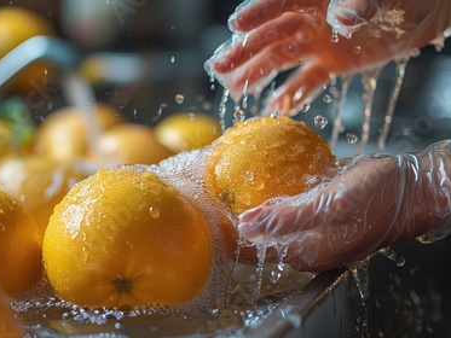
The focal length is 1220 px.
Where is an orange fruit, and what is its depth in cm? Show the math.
Pixel: (127, 243)
Opposite edges: (44, 238), (212, 246)
Size in the image = sqrt((212 - 44)^2 + (246 - 238)^2) = 168 px
True size: about 8.3 cm
Distance = focal length * true size / size in the image = 1220 * 8.3 / 168 = 60.3 cm
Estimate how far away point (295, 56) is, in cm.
78.4
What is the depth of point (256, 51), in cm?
75.9
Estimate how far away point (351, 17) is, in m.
0.659
